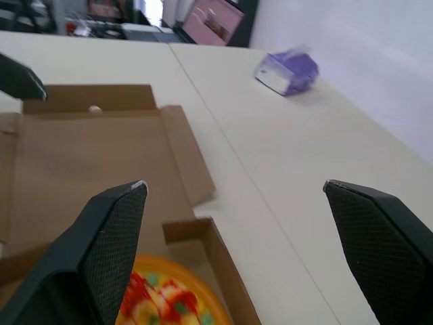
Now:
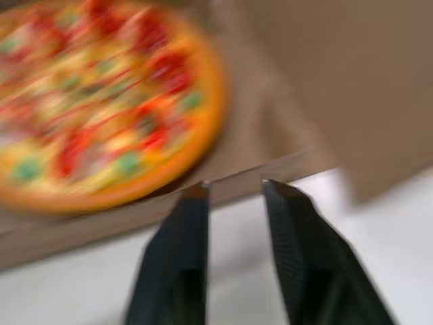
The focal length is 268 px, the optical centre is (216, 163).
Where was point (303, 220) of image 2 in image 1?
on the gripper
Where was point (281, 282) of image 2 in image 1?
on the gripper
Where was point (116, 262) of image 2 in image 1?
out of view
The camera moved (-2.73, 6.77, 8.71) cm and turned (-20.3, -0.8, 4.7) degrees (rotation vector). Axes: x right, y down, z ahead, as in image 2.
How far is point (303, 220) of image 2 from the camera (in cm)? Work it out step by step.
Match in image 1: it moves with the camera, so can't triangulate
Depth ≈ 7.0 cm
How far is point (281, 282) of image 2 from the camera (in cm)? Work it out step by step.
Match in image 1: it moves with the camera, so can't triangulate
Depth ≈ 7.5 cm
